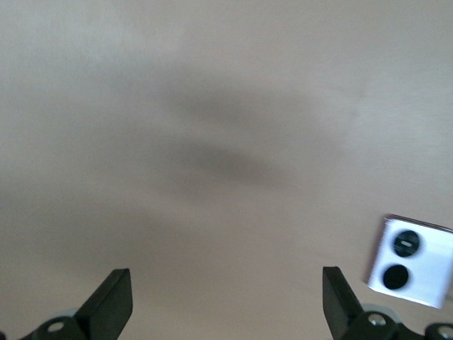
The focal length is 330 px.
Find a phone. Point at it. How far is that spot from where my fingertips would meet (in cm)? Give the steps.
Where the fingertips would meet: at (227, 273), depth ≈ 16.4 cm
Phone: at (413, 273), depth ≈ 35.2 cm
Ahead = object depth − fingertip depth = 35.2 − 16.4 = 18.8 cm
Right of the fingertips ≈ 19.1 cm
Down from the fingertips ≈ 6.9 cm
Straight-line distance = √(ahead² + right² + down²) = √(18.8² + 19.1² + 6.9²) = 27.7 cm
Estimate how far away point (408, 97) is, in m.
0.330
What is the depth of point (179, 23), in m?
0.358
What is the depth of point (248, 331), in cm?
40.1
